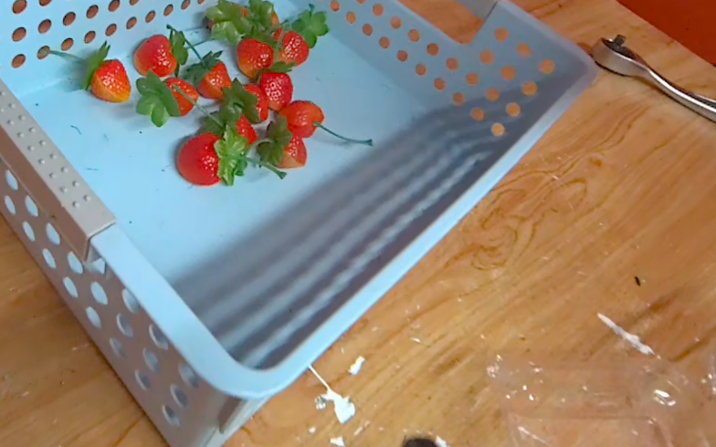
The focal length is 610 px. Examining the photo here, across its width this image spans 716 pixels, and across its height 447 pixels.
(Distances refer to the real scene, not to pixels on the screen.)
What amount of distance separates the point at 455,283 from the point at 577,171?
0.154m

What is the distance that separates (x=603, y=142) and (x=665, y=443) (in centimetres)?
21.1

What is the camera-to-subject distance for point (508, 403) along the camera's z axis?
12.43 inches

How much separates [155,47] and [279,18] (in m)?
0.116

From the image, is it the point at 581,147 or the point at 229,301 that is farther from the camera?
the point at 581,147

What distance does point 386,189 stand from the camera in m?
0.365

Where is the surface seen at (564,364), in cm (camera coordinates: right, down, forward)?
(9.1, 5.9, 34.5)

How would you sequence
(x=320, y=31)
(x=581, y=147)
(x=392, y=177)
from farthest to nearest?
(x=581, y=147) → (x=320, y=31) → (x=392, y=177)

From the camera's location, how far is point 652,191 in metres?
0.475

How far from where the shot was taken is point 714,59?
72.4cm

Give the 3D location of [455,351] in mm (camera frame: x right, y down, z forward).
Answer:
(40, 53, 319)

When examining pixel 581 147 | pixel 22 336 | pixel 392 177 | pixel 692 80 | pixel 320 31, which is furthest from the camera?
pixel 692 80

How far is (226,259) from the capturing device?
0.288 m

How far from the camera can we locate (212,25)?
0.383 m

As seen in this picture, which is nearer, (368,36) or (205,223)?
(205,223)

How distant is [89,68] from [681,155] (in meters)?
0.426

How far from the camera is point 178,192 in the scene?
29.8cm

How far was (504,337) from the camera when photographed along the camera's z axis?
1.108ft

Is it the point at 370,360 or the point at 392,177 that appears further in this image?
the point at 392,177

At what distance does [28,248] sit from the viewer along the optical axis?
0.792 feet

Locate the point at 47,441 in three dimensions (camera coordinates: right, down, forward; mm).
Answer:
(-110, 73, 211)

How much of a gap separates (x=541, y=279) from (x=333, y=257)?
0.120 metres

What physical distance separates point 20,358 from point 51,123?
0.394 feet
